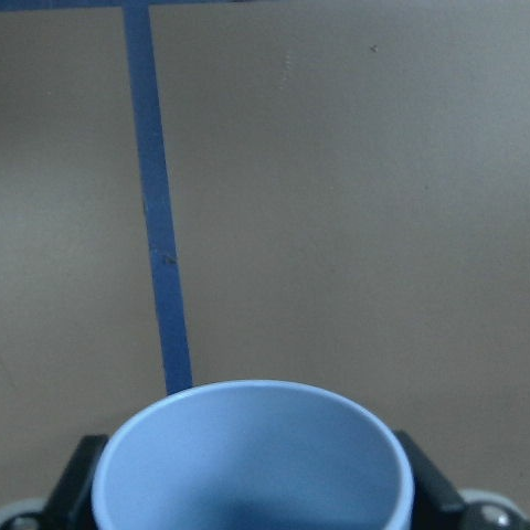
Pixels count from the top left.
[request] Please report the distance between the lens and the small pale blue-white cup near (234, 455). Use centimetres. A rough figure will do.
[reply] around 15 cm
